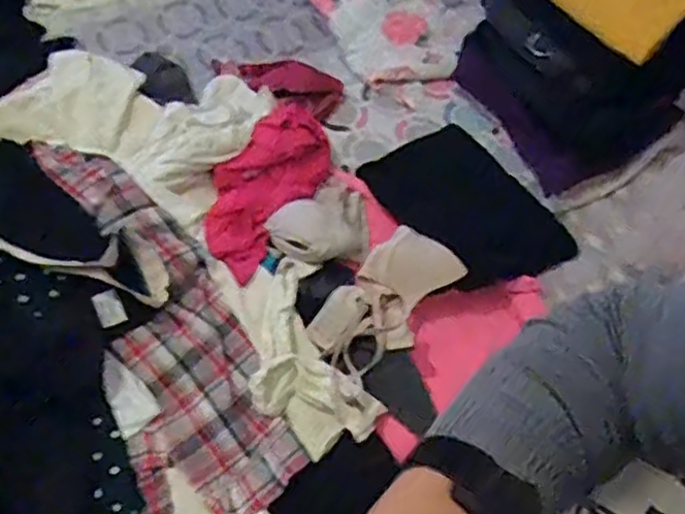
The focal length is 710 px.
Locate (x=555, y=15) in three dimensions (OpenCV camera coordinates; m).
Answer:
(0.316, -0.357, 1.053)

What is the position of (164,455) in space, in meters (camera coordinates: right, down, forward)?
(-0.222, 0.248, 0.892)

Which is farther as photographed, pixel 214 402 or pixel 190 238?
pixel 190 238

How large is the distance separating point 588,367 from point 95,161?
86.0 cm

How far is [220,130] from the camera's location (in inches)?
45.36

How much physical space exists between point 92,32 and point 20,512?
968 millimetres

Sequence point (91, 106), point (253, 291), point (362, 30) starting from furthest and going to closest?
point (362, 30)
point (91, 106)
point (253, 291)

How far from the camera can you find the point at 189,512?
0.875m

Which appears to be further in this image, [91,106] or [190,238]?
[91,106]

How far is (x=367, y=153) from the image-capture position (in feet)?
4.041

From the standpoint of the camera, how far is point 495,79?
1.228 metres

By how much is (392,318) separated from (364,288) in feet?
0.193

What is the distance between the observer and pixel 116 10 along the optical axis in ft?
4.744

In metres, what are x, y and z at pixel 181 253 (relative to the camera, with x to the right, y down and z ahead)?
(-0.225, -0.005, 0.995)

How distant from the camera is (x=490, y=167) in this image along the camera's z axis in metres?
1.182

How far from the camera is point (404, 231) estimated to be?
104.7 cm

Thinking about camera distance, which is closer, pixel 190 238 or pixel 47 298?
pixel 47 298

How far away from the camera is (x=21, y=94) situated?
119.7 cm

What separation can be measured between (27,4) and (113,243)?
780 mm

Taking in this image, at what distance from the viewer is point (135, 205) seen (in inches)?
39.55

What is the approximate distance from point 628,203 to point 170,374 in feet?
2.353

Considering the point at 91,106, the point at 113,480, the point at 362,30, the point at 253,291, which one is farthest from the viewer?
the point at 362,30

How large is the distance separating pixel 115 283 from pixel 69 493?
10.26 inches
